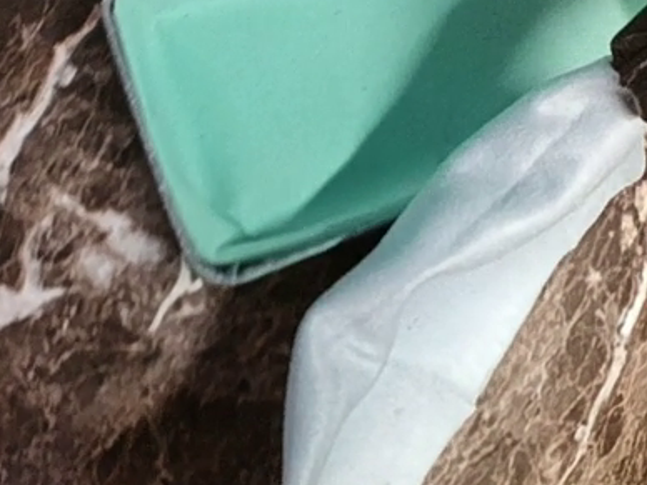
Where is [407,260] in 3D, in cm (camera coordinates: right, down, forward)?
(1.5, 0.3, 9.9)

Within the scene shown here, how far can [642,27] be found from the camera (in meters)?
0.084

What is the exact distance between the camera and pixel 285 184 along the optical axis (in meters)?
0.122

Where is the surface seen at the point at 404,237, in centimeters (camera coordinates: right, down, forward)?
(1.4, -0.1, 10.1)

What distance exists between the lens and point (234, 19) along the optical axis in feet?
0.390

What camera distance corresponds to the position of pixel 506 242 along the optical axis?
10.3cm

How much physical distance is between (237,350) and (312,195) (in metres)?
0.038

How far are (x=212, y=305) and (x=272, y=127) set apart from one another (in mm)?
41

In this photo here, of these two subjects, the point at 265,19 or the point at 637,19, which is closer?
the point at 637,19

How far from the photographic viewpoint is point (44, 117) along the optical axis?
4.36 inches

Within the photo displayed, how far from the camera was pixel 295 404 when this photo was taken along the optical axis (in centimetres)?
9.8

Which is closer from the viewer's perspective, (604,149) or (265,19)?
(604,149)

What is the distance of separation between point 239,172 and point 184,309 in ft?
0.103

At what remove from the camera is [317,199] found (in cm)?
12.4

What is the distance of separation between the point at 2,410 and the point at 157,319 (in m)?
0.041

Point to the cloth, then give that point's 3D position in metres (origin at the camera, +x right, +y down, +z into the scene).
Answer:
(467,280), at (0.028, 0.007, 0.107)

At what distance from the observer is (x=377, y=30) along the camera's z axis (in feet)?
0.423
